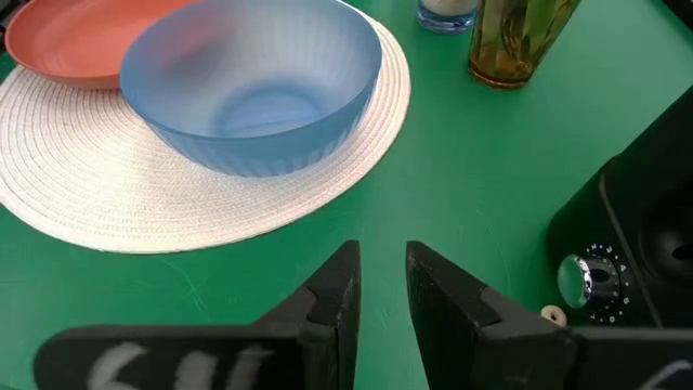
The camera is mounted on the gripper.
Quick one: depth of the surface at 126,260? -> About 22.5 centimetres
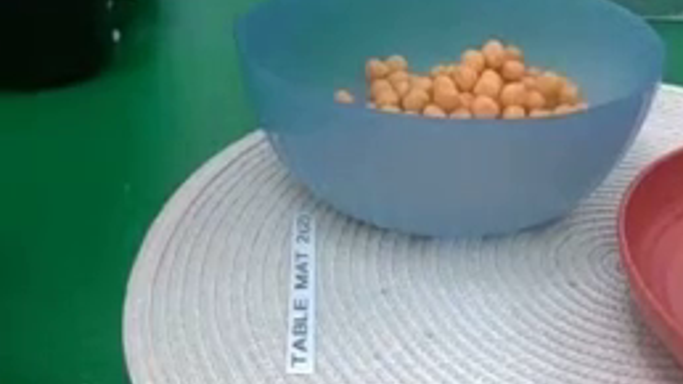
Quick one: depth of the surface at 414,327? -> About 29.8 centimetres
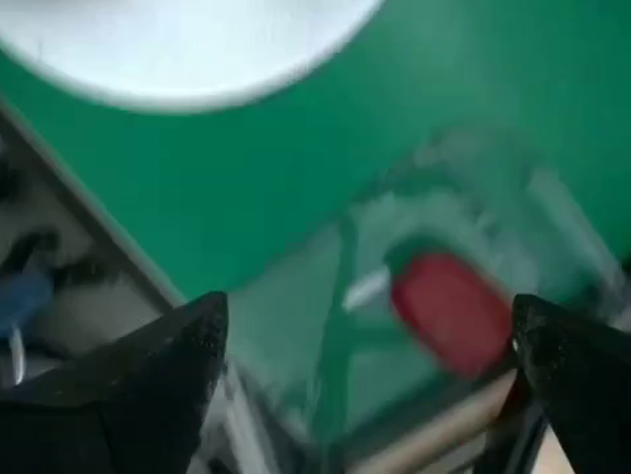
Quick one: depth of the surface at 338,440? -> About 35.4 centimetres
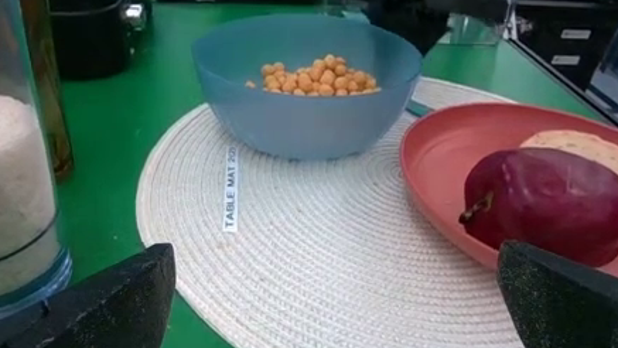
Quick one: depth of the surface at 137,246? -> About 26.8 centimetres
